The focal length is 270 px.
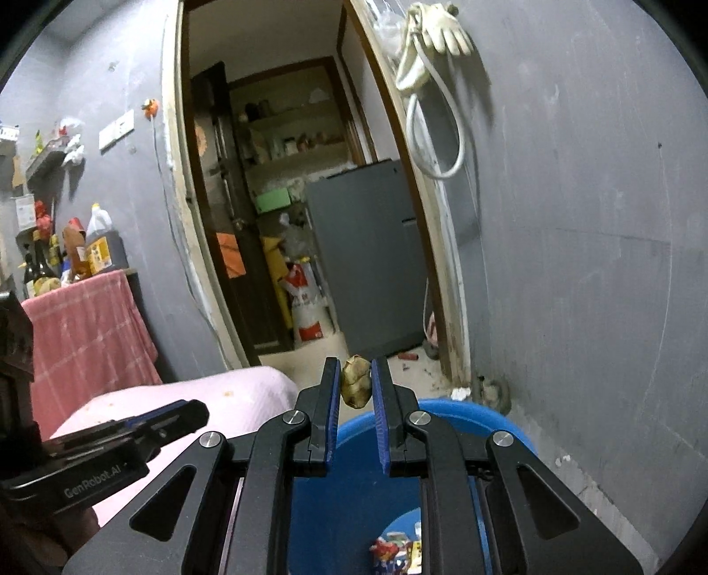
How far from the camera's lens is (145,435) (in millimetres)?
89

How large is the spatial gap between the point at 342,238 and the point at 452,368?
66.1 centimetres

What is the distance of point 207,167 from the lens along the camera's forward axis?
135.5 centimetres

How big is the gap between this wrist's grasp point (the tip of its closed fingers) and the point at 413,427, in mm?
59

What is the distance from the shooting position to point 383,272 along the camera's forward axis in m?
1.148

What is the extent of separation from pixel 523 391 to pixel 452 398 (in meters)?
0.258

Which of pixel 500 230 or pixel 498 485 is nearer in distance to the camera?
pixel 498 485

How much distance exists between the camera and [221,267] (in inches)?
31.74

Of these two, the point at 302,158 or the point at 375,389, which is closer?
the point at 375,389

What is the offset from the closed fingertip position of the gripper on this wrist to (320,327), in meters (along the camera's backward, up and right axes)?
(-1.577, -0.168, -0.192)

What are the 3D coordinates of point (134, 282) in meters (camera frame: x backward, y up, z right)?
(-0.667, 0.039, -0.692)

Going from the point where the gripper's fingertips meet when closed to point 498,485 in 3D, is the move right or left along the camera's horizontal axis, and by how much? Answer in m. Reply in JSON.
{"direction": "right", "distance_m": 0.037}

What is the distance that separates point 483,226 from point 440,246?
5.80 inches

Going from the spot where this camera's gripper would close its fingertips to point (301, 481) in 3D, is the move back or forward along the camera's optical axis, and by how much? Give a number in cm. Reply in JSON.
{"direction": "forward", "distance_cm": 12.6}

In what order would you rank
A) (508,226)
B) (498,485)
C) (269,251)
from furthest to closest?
(269,251) > (508,226) > (498,485)

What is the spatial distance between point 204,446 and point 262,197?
189.3 cm

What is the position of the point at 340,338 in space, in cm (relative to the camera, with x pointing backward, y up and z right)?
(-163.7, -26.6, -6.5)

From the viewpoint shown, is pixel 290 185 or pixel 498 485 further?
pixel 290 185

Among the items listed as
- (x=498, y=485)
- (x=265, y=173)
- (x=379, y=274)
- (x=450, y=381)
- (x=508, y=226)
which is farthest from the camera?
(x=265, y=173)

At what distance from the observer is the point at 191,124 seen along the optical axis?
0.683 metres

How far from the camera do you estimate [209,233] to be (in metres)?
0.762

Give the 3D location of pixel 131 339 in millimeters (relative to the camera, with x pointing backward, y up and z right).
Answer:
(-565, -123, -608)

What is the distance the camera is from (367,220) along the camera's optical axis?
43.09 inches

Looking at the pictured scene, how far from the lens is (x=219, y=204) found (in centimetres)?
141.9

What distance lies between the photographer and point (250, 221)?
1500 mm

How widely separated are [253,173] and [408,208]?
1298 mm

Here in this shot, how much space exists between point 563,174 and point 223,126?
67.98 inches
